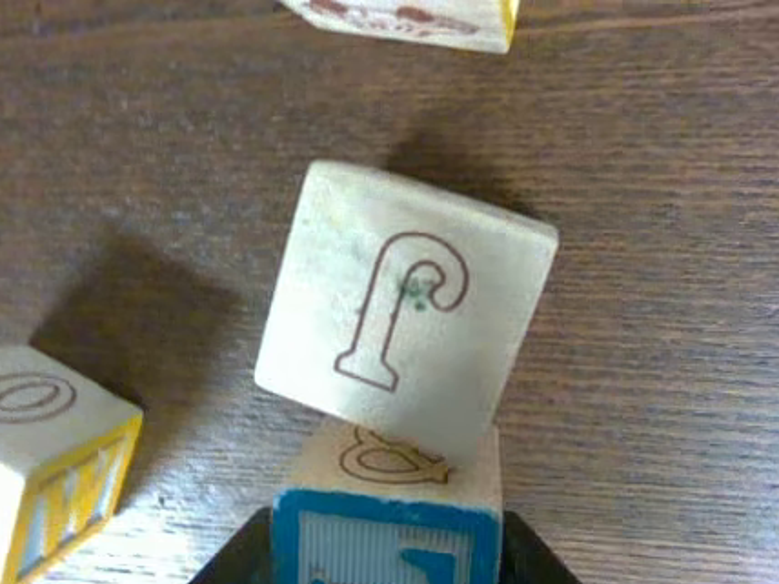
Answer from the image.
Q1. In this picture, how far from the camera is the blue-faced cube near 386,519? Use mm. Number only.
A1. 70

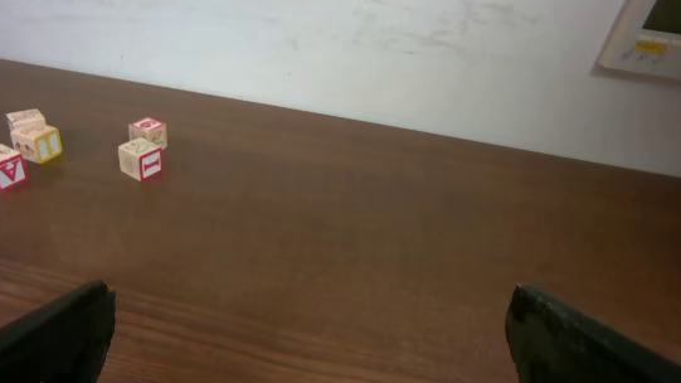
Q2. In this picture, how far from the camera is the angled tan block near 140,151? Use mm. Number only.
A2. 410

